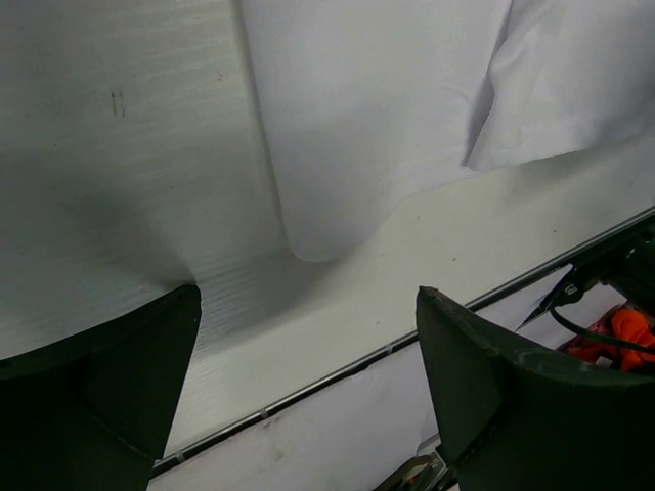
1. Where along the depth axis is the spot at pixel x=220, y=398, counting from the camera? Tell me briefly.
Close to 21.5 centimetres.
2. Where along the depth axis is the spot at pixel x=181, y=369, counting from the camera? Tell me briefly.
Close to 13.4 centimetres.
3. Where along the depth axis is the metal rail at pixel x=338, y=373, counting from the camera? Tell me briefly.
Close to 26.9 centimetres.
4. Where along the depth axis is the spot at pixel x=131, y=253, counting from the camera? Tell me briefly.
Close to 12.7 centimetres.
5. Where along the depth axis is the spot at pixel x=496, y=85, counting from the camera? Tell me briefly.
Close to 16.0 centimetres.
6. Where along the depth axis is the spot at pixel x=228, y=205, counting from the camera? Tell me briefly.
Close to 13.4 centimetres.
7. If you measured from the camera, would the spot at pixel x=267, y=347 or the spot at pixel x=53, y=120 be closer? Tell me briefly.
The spot at pixel x=53, y=120, it seems.
